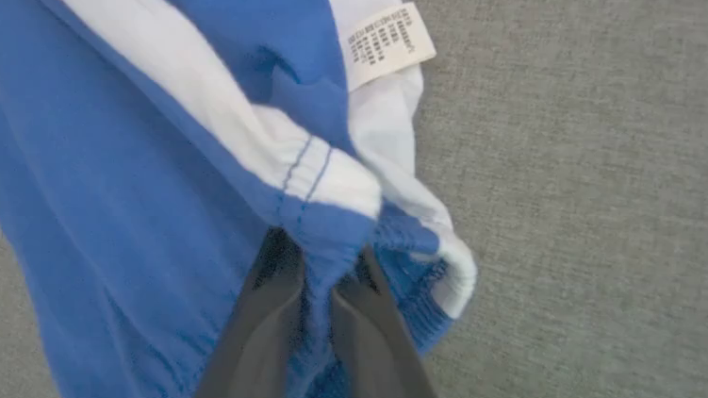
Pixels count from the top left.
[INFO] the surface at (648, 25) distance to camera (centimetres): 13.3
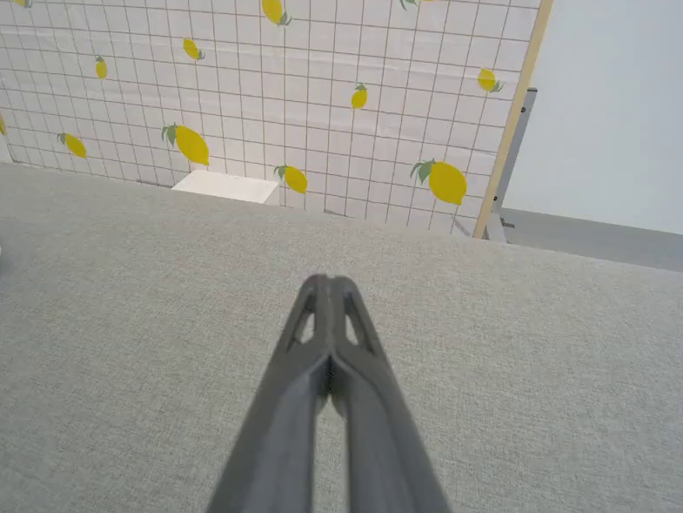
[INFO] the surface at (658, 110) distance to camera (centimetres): 92.9
